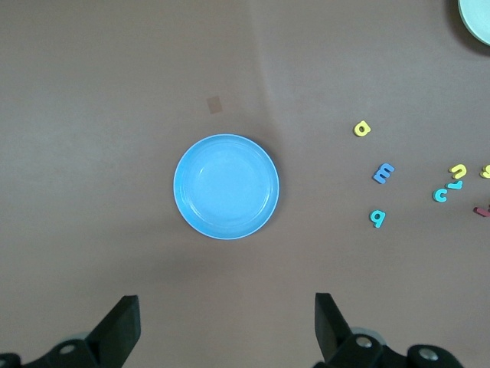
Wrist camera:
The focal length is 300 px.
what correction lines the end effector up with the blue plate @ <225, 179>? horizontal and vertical Left by 3.3 cm and up by 4.1 cm
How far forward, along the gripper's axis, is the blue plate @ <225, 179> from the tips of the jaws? Roughly 41.2 cm
